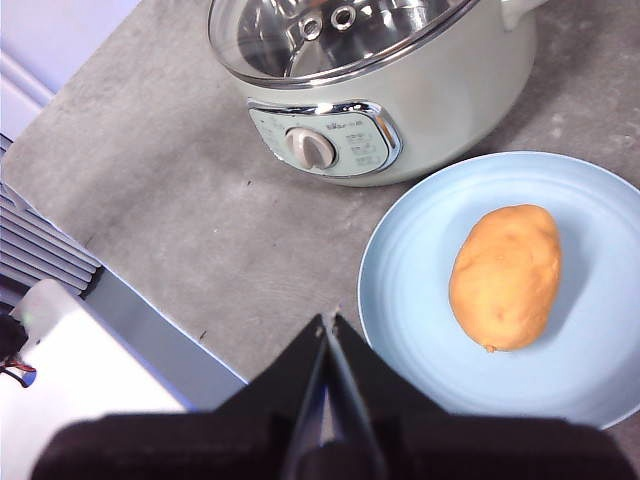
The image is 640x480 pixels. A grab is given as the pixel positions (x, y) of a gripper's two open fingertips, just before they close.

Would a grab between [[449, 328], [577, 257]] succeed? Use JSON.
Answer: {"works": true}

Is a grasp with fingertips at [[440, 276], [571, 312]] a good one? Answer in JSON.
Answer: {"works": true}

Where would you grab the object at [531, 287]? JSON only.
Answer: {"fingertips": [[444, 263], [576, 302]]}

